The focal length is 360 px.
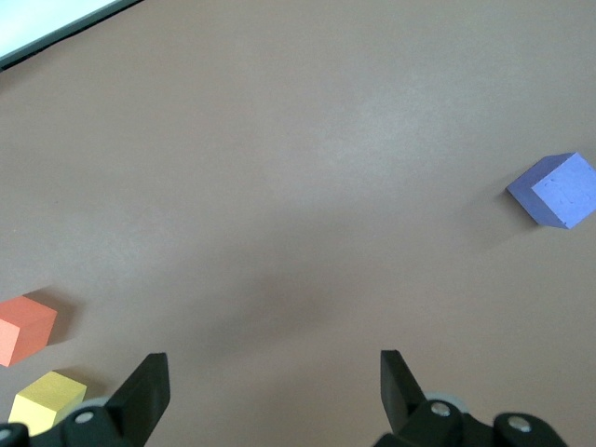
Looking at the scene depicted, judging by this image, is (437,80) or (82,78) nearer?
(437,80)

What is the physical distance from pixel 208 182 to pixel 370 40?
0.270 m

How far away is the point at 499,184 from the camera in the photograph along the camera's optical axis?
0.442 m

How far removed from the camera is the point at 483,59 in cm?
42.7

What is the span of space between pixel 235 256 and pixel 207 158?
0.441 feet

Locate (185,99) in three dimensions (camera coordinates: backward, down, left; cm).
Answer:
(-46.6, -16.3, 14.9)

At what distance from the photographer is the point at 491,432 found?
10.0cm

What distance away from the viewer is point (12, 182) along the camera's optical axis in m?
0.501

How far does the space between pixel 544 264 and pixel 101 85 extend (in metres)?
0.617

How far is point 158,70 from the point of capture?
0.464 metres

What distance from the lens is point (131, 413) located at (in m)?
0.116

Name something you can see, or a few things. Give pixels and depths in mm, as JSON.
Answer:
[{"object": "orange-red block", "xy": [26, 327], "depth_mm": 466}, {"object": "purple block", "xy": [559, 190], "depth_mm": 381}, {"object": "yellow block", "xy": [46, 400], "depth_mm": 475}]

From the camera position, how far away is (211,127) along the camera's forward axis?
18.40 inches

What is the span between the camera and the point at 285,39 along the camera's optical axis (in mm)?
445

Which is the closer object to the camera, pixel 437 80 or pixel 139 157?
pixel 437 80

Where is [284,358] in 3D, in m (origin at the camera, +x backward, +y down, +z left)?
(-0.494, 0.183, 0.022)

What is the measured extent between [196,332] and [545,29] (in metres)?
0.580

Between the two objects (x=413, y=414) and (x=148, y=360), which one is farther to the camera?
(x=148, y=360)
